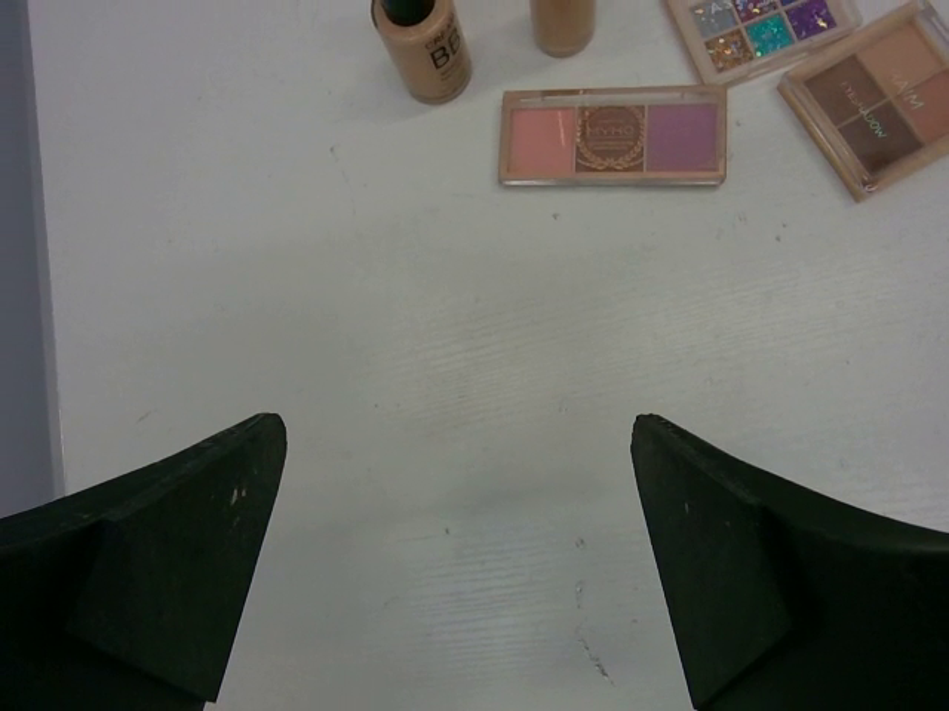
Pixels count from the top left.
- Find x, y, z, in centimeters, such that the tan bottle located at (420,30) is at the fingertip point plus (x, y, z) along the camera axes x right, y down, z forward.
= (-1.9, -15.9, 9.7)
